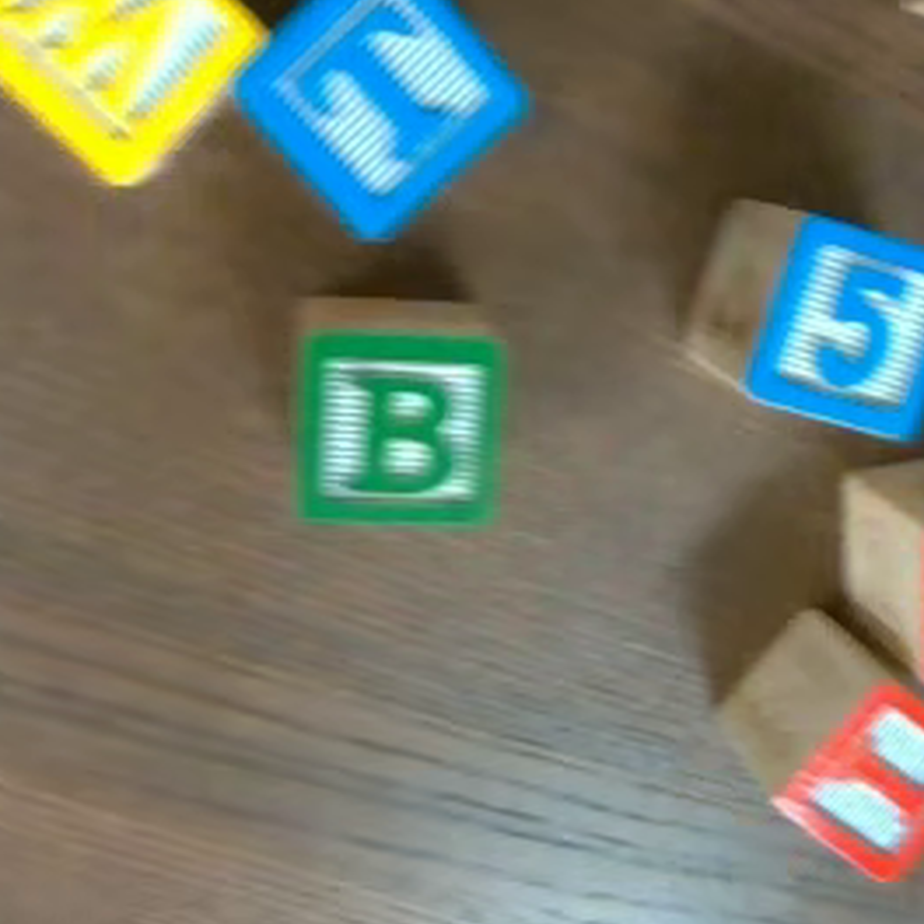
Input: Pulling a string tight with the yellow block at (x=106, y=26) as the anchor and the blue-topped block at (x=386, y=96) as the far end, which way does it stretch in the image, right or left?
Output: Right.
Input: To shrink the gap between the blue-topped block at (x=386, y=96) and the yellow block at (x=106, y=26), which way in the picture should the blue-topped block at (x=386, y=96) be slid, left or right?
Output: Left.
